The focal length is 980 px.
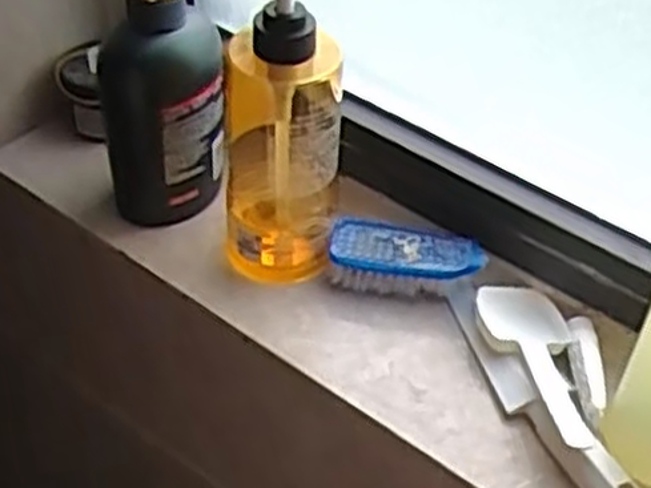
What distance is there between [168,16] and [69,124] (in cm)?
17.0

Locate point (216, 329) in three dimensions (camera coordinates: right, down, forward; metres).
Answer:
(-0.068, 0.053, 0.608)

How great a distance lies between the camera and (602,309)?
22.90 inches

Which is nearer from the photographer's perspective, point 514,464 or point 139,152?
point 514,464

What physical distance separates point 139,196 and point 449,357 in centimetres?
22.4

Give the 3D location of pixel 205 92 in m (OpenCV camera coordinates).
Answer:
(-0.073, -0.093, 0.597)

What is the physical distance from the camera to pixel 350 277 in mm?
606

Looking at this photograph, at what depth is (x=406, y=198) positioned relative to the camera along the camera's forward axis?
2.080 feet

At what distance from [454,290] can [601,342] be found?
92mm

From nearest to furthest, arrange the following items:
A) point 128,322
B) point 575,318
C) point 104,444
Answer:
point 575,318 → point 128,322 → point 104,444

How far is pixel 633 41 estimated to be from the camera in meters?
0.51

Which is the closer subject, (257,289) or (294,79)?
(294,79)

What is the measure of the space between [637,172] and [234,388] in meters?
0.29

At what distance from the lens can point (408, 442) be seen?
0.54 m

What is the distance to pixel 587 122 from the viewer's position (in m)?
0.59

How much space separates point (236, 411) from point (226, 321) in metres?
0.09

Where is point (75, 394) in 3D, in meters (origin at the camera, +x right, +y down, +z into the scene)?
(-0.207, 0.124, 0.816)

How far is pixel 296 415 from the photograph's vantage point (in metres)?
0.60

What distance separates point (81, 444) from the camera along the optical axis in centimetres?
83.3

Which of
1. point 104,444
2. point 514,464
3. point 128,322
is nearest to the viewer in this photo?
point 514,464

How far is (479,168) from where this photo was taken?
592 mm

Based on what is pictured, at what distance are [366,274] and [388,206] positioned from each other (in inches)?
2.14
